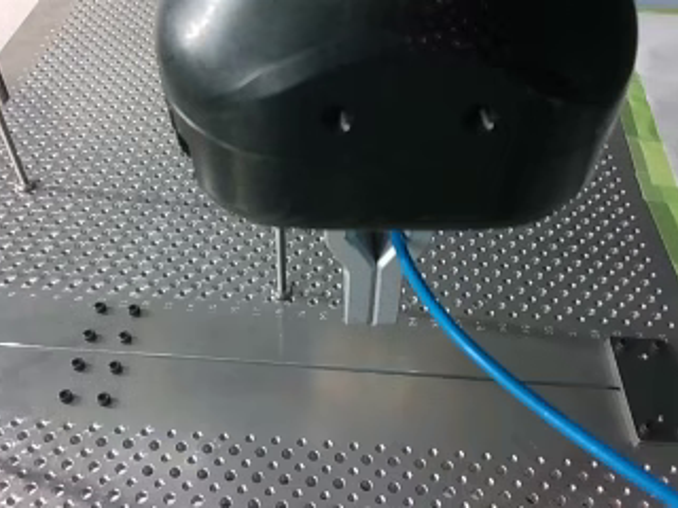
Q: Tell me the distance from the camera to the point at (x=323, y=363). No need to be exact.
A: I'd say 0.54 metres.
Q: Tell me the distance from the camera to the point at (x=401, y=420). No need to be exact.
A: I'd say 0.51 metres.
Q: Tell me the distance from the camera to the point at (x=571, y=354). No need to be exact.
A: I'd say 0.56 metres.
Q: Tell me the distance from the camera to the point at (x=60, y=384). No need to be exact.
A: I'd say 0.51 metres.
Q: Tell me the distance from the camera to the point at (x=452, y=242). No need to be exact.
A: I'd say 0.64 metres.
Q: Tell me the distance from the camera to the point at (x=81, y=227). No need to be exact.
A: I'd say 0.63 metres.
Q: Depth to the point at (x=441, y=441), please. No need to be exact.
A: Around 0.49 metres.
Q: Find the real distance, not the image one, between the point at (x=323, y=363) and the point at (x=401, y=420). No need to be exact.
A: About 0.08 metres apart.
